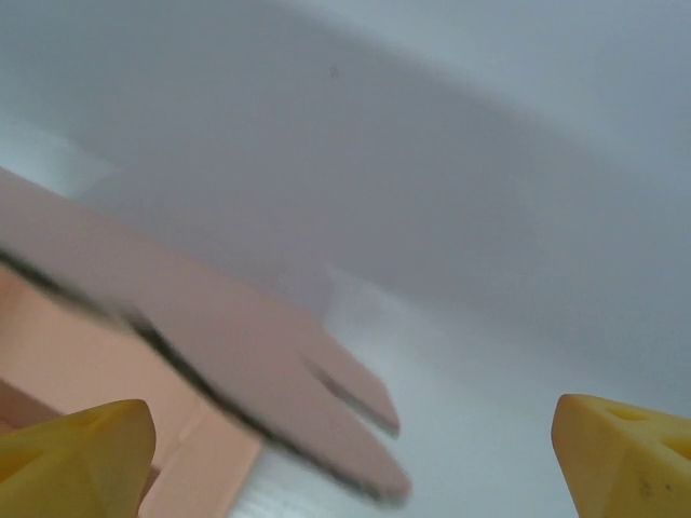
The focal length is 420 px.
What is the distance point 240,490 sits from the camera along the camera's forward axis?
192mm

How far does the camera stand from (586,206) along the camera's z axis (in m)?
0.210

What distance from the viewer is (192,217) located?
211 mm

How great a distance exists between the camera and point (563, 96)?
0.219m

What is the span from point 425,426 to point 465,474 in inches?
1.09

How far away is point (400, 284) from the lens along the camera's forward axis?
0.674ft

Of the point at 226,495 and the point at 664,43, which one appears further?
the point at 664,43

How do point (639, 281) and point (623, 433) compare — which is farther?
point (639, 281)

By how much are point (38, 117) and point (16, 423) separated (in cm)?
15.4

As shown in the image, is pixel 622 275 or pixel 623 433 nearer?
pixel 623 433

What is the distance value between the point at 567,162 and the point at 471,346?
107 millimetres

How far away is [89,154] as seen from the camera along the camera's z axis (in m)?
0.217

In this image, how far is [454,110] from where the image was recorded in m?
0.219

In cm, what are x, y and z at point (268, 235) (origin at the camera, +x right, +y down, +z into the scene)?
(-4.0, -1.1, 21.0)

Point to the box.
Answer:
(216, 335)

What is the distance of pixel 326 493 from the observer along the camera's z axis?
7.54 inches

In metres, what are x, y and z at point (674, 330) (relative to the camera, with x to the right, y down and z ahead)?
(0.157, 0.035, 0.201)

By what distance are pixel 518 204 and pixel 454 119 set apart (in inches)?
2.17
